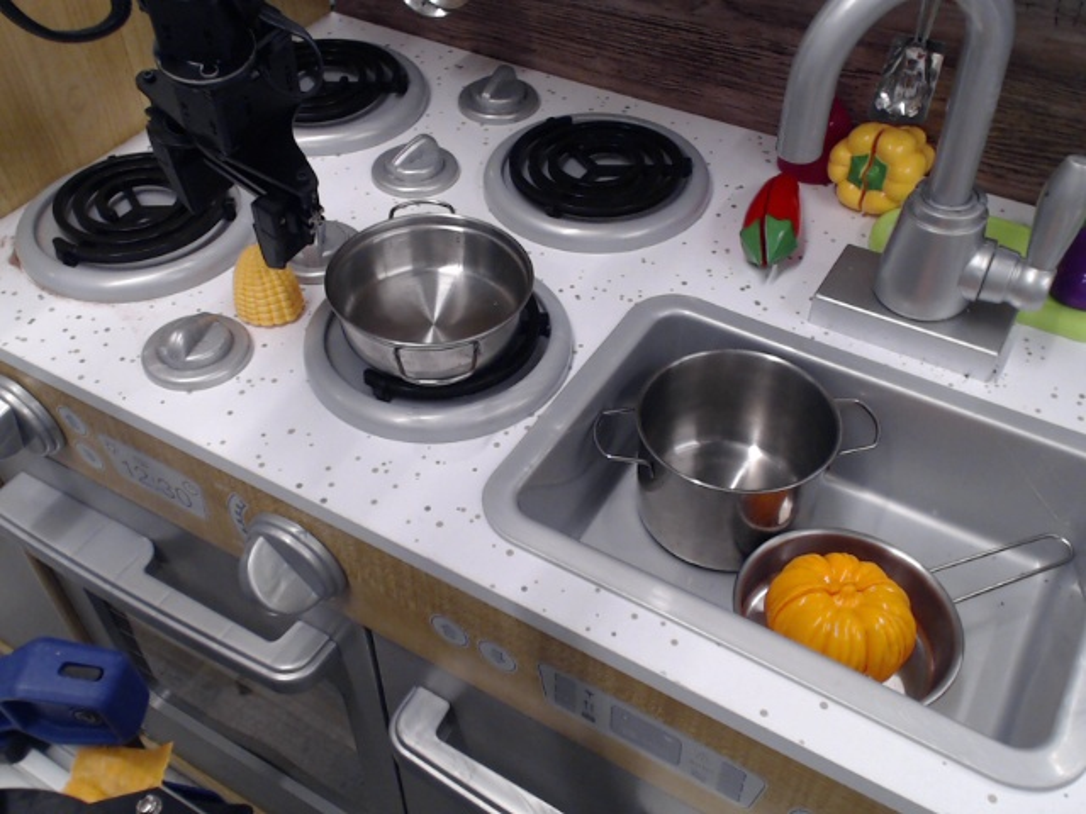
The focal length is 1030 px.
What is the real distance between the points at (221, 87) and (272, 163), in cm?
4.3
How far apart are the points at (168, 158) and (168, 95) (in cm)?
3.0
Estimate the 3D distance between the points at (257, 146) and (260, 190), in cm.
2.2
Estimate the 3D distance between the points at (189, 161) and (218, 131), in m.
0.062
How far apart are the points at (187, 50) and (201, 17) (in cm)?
1.9
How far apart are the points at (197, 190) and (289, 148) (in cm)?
8.1
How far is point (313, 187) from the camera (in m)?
0.438
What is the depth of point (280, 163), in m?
0.442
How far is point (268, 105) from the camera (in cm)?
44.3
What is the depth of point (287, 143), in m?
0.448
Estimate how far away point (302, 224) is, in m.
0.457
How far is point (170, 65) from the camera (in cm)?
40.3
